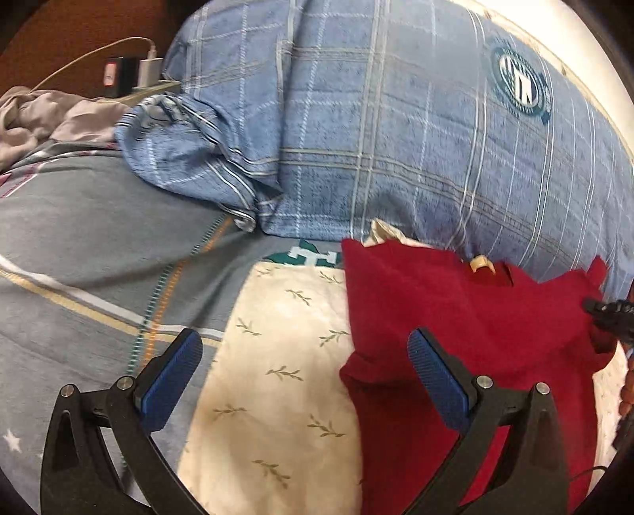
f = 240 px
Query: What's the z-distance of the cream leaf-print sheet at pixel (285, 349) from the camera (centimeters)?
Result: approximately 18.0 cm
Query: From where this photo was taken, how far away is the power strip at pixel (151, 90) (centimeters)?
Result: approximately 25.6 cm
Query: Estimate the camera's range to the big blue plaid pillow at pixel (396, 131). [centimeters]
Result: approximately 25.0 cm
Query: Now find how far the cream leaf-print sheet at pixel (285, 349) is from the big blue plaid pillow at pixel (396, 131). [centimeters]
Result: approximately 26.5 cm
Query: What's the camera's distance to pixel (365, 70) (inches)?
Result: approximately 9.1 in
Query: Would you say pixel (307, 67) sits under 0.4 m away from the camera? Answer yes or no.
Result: yes
